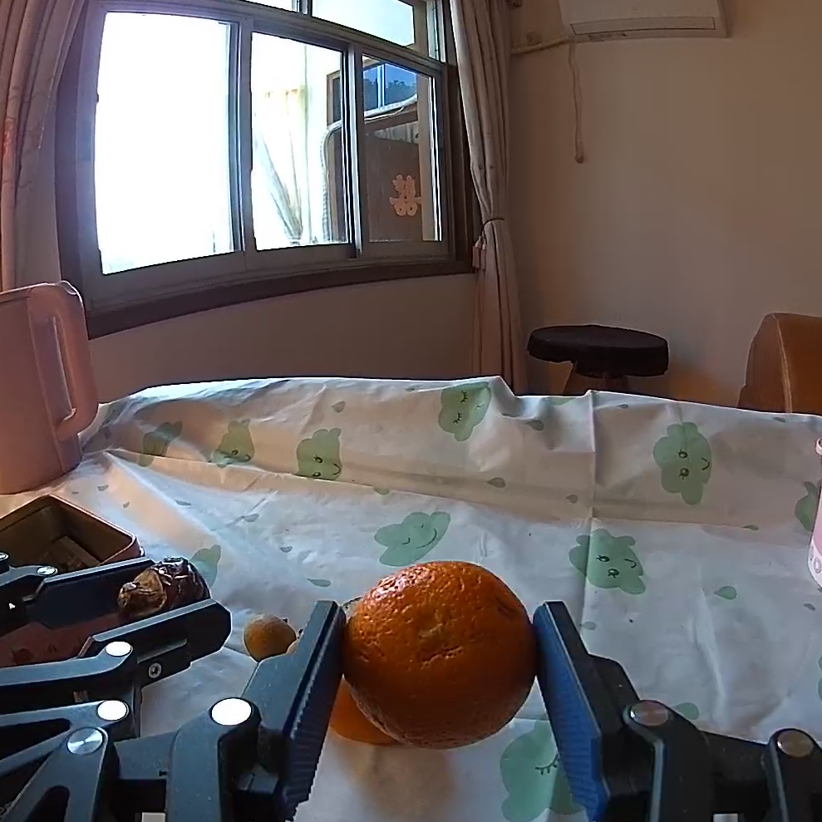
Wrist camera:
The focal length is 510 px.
Seen from the camera, which direction should I sweep my arm to get from the orange @ (440, 642) over to the pink kettle: right or left?
=> left
Suppose the picture is shown in a mirror. Does the pink kettle then appear on the left?
=> no
Suppose the orange @ (440, 642) and the pink kettle were aligned directly in front of the lens, one behind the other. Which would be hidden, the pink kettle or the orange @ (440, 642)?
=> the pink kettle
Suppose the orange @ (440, 642) were placed in the pink kettle's spot. Would it appear smaller in the camera image than it does now?
=> yes
